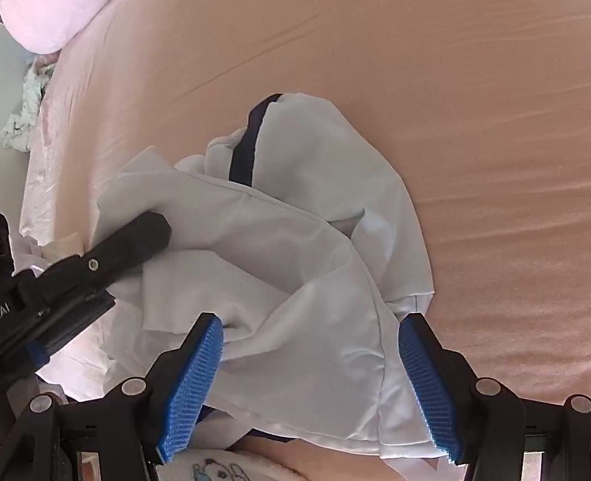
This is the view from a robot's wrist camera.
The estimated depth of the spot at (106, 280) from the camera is 130 mm.
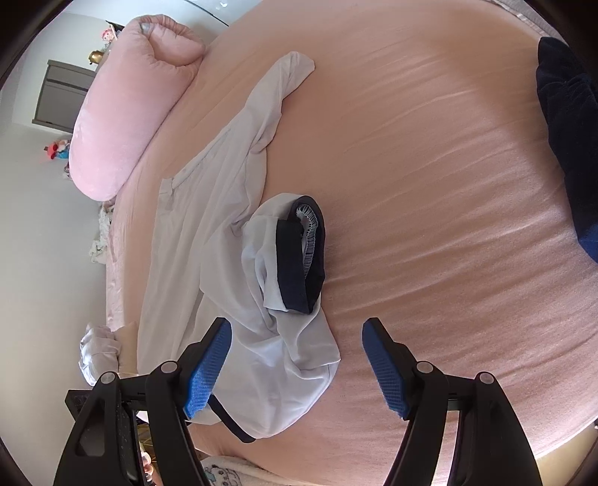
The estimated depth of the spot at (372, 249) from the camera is 153 mm.
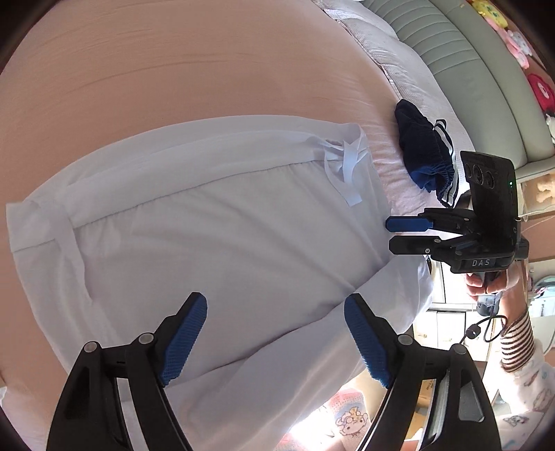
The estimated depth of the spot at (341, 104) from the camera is 258 mm.
